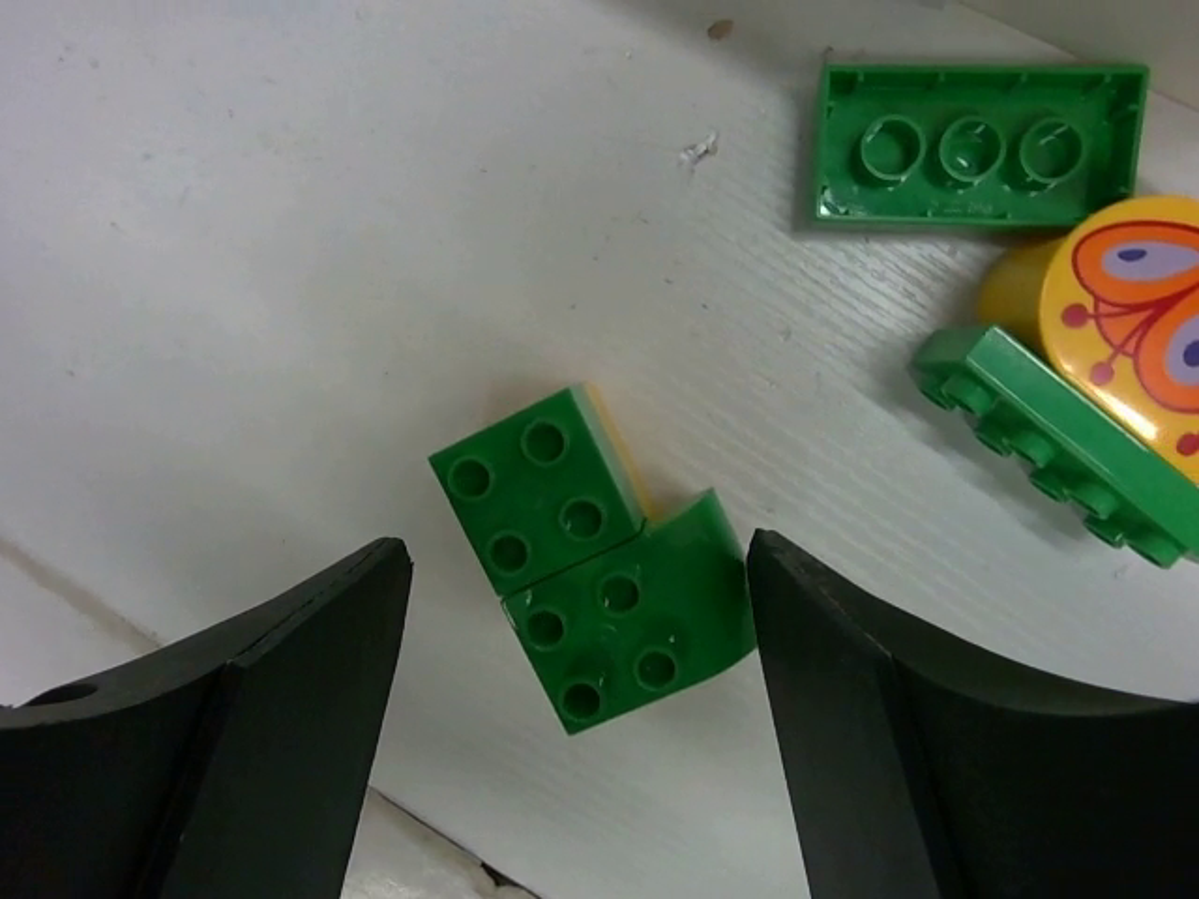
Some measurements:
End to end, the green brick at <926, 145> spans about 6.2 centimeters.
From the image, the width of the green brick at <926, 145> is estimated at 3.1 centimeters.
